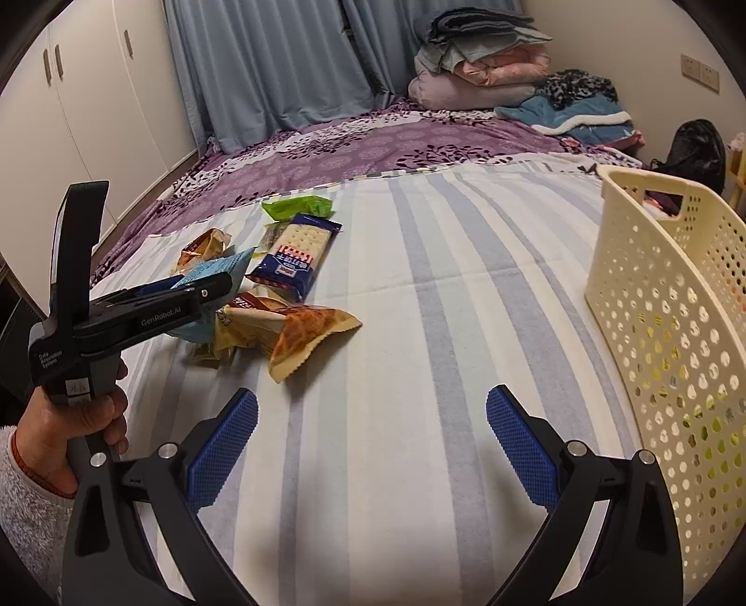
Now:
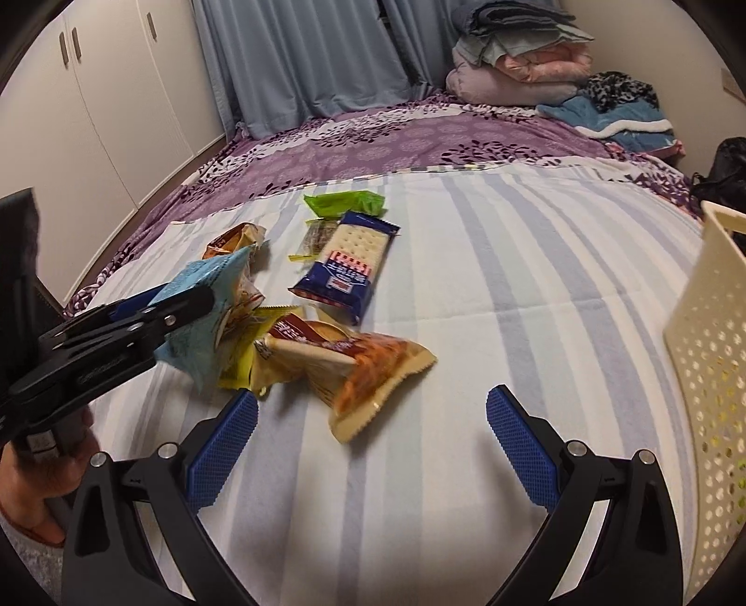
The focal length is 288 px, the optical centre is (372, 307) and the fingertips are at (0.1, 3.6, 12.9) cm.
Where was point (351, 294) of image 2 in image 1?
[295, 278]
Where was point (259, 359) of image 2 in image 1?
[220, 326]
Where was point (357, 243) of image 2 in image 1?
[303, 238]
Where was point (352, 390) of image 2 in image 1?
[283, 339]
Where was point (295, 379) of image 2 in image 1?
[251, 346]
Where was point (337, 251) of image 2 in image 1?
[285, 245]
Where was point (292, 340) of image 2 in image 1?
[244, 308]
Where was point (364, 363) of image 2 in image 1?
[294, 320]
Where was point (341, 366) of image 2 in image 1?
[277, 323]
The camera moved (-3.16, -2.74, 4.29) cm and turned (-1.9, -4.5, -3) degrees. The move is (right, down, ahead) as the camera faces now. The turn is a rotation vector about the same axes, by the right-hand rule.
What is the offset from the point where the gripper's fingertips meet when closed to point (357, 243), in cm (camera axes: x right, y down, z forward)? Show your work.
Same point in image 1: (303, 238)
Lens distortion: too large to triangulate
Estimated depth ≈ 23.9 cm
Right of the camera = (x − centre x) × depth / focal length = (357 − 372) × 23.9 / 288 = -1.2 cm
Down from the camera = (y − centre y) × depth / focal length = (243 − 307) × 23.9 / 288 = -5.3 cm
Offset = (right, down, depth) − fingertips = (-1.2, -5.3, 23.9) − (0.1, 3.6, 12.9) = (-1.3, -8.9, 11.0) cm
Would the fingertips close on that exact spot? no
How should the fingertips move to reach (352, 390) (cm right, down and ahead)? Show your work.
Same point in image 1: (283, 339)
Lens distortion: small
With the camera's turn undone = (283, 339) rotated by (1.9, 4.5, 3) degrees = (306, 325)
Shift in y = 325 − 390 = -65 px
Pixels from centre = 325 − 307 = 18 px
Depth = (focal length × move down − pixels from centre × move ahead) / shift = (288 × (-2.74) − 18 × 4.29) / (-65) = (-789.12 − 77.22) / (-65) = -866.34 / (-65) = 13.3 cm
Right of the camera ≈ -1.0 cm
Down from the camera ≈ 4.0 cm
Offset = (right, down, depth) − fingertips = (-1.0, 4.0, 13.3) − (0.1, 3.6, 12.9) = (-1.1, 0.4, 0.4) cm
Would the fingertips close on that exact spot? yes
